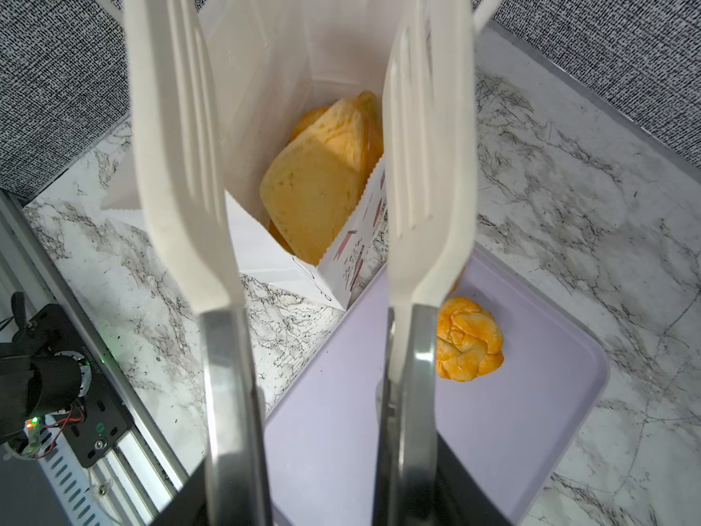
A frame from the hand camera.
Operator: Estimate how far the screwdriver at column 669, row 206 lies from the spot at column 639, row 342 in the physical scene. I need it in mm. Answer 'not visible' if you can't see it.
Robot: not visible
Operator: The spot at column 652, row 222 is how far from the camera? I need it in mm.
Robot: about 395 millimetres
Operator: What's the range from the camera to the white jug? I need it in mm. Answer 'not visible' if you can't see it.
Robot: not visible
Operator: So is the spot at column 510, row 464 further from the camera than 840 millimetres, would you say?
Robot: no
